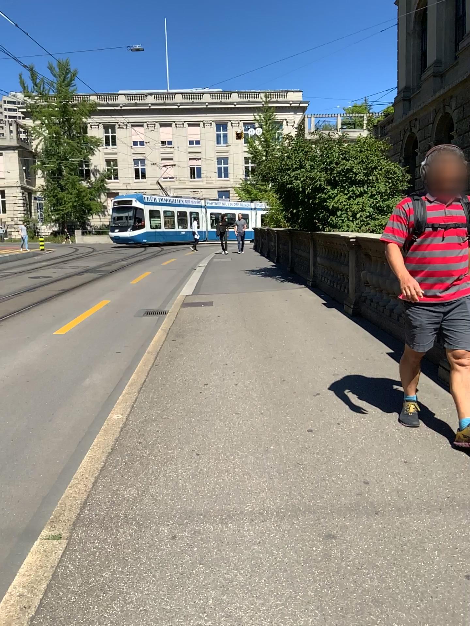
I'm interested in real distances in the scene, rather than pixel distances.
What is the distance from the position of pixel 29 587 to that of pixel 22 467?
50.7 inches

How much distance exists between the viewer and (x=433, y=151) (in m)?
2.87

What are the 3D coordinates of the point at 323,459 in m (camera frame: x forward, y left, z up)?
(2.89, -0.48, -0.82)

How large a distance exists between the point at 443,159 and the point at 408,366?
151cm

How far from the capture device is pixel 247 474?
276 cm

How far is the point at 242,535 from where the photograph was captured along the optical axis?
2.24 meters

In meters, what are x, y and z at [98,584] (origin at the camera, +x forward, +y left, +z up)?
(1.99, 0.53, -1.04)

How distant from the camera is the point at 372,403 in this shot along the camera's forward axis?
3748 mm

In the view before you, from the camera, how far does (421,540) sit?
2146 mm

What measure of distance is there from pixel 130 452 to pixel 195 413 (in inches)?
26.6

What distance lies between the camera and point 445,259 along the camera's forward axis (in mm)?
2924

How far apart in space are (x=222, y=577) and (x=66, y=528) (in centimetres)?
83

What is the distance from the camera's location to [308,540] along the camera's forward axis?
2.18m

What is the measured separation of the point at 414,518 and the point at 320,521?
0.41m

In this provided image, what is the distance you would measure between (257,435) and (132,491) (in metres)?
0.92

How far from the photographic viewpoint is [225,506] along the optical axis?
8.09 feet

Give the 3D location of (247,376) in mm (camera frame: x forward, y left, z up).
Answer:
(4477, -96, -561)

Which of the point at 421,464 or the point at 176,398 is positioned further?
the point at 176,398

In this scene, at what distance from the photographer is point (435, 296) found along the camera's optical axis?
119 inches
